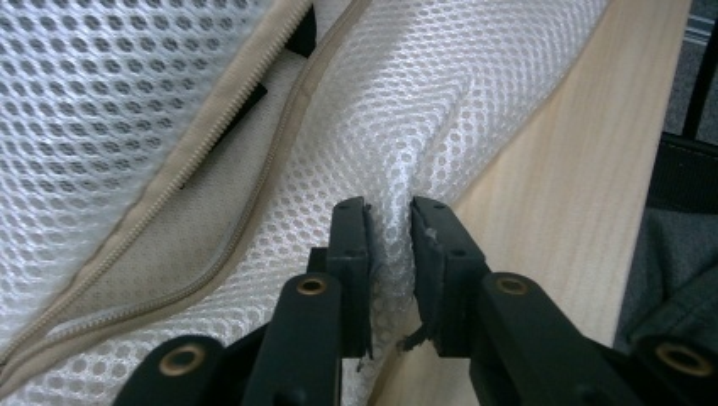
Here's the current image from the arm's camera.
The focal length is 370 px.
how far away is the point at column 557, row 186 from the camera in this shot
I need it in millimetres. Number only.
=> 117
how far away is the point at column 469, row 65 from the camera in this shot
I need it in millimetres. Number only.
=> 112
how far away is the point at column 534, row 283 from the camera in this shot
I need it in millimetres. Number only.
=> 66
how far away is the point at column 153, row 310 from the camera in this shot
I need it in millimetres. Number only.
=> 93
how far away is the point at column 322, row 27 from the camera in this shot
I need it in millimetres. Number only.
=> 124
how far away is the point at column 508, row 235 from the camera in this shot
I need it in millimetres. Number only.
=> 112
